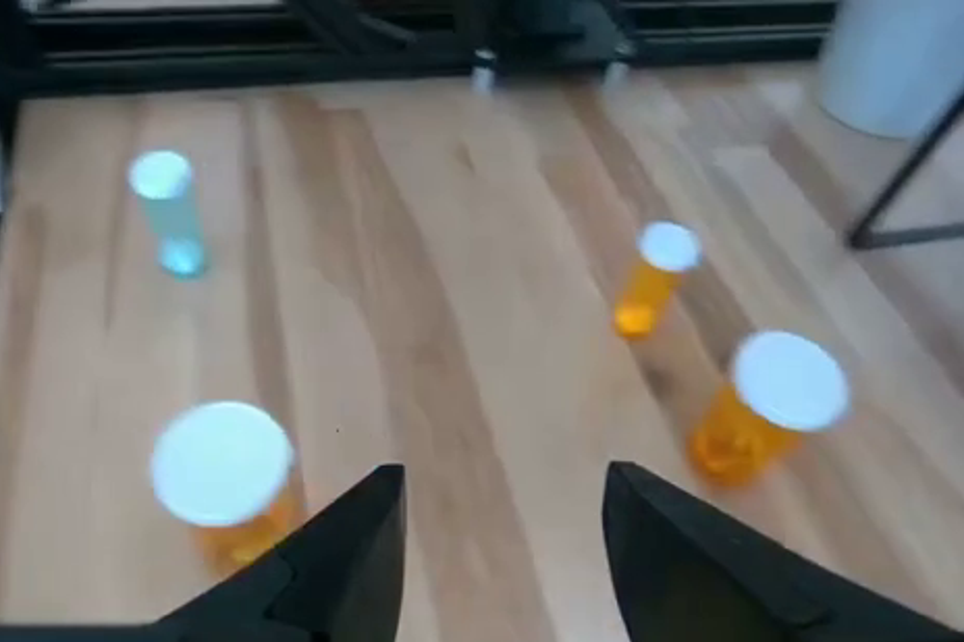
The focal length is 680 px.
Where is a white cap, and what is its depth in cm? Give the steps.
Pixel: (221, 460)
Endpoints: (171, 512), (268, 415)
Apparent size = √((268 - 171)² + (512 - 415)²) = 137 px
True size ≈ 4.5 cm
Distance from the camera = focal length × true size / apparent size = 680 × 4.5 / 137 = 22.3 cm
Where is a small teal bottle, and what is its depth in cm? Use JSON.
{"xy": [161, 169], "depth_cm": 31.7}
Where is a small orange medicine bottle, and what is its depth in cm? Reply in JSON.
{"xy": [670, 242], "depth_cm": 32.2}
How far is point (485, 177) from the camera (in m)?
0.43
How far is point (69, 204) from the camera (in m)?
0.38
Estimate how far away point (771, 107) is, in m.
0.52
